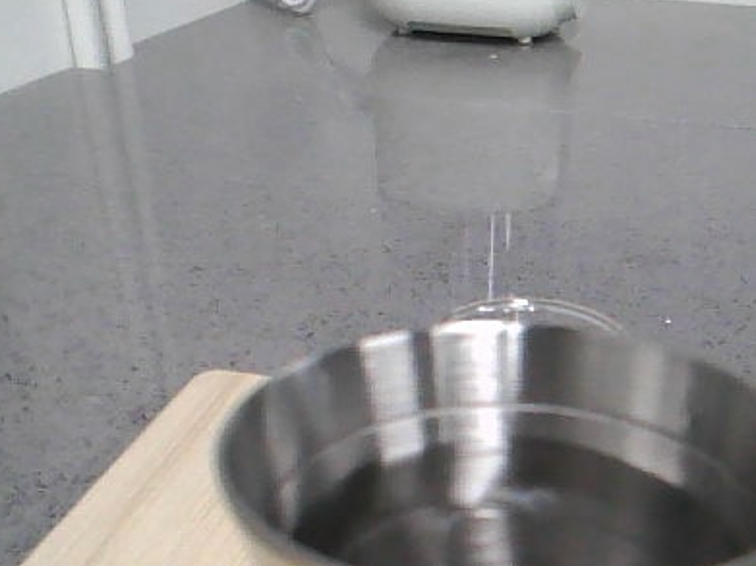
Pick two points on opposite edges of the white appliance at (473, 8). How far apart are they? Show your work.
Actual size ≈ 19.9 cm
Opposite edges: (378, 8), (581, 8)
Size in the image = 581 - 378 = 203 px
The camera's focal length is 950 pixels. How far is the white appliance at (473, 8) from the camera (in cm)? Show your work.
Distance = focal length · actual size / size in the image = 950 · 19.9 / 203 = 93.1 cm
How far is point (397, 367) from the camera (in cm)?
9.6
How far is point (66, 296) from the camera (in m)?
0.409
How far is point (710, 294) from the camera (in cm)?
45.2
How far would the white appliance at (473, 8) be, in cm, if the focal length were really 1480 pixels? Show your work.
Distance = focal length · actual size / size in the image = 1480 · 19.9 / 203 = 145.1 cm
